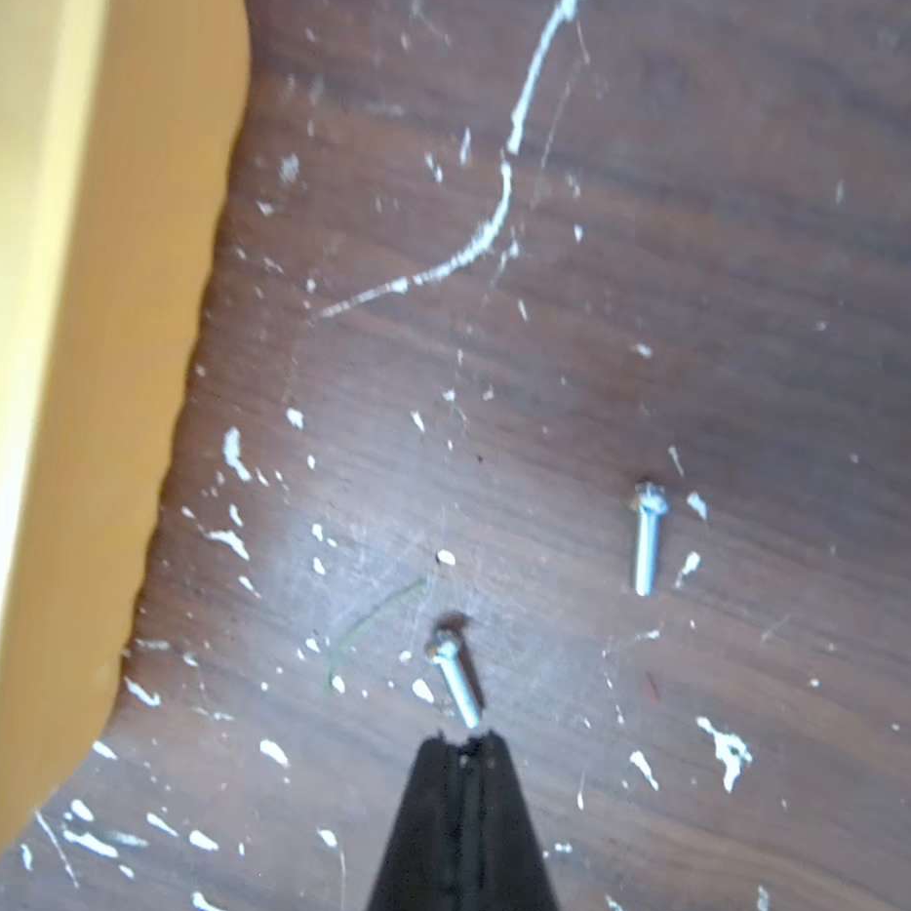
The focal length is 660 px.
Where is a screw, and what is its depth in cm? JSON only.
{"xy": [653, 503], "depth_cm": 14.6}
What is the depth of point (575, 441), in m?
0.15
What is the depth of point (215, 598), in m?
0.17
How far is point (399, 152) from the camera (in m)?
0.15
